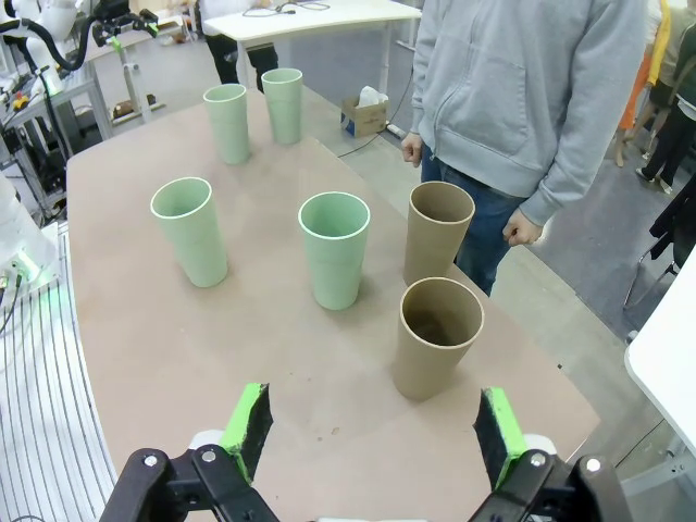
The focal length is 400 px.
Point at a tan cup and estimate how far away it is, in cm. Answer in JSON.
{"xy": [440, 321], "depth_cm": 45.7}
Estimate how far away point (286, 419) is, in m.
0.470
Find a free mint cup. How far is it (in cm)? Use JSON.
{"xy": [334, 218], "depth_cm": 54.2}
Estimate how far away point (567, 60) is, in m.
0.531
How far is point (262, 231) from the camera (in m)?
0.697
